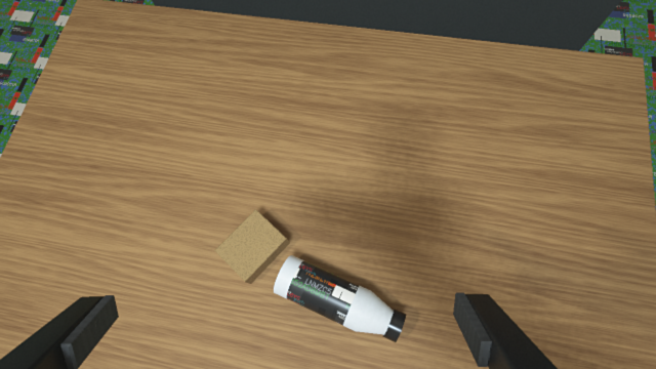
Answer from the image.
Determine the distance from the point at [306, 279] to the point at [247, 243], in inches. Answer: 3.1
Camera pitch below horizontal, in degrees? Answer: 71
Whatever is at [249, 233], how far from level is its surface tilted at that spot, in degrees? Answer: 0
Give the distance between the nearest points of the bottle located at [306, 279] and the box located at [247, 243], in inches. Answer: 0.6
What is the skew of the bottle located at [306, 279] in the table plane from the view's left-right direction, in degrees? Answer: 24
